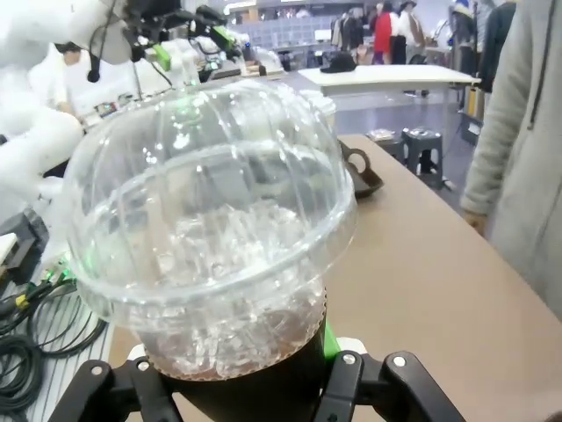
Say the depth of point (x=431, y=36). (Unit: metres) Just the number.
4.547

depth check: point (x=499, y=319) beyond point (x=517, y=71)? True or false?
False

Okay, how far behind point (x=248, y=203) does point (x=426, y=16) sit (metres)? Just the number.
4.406

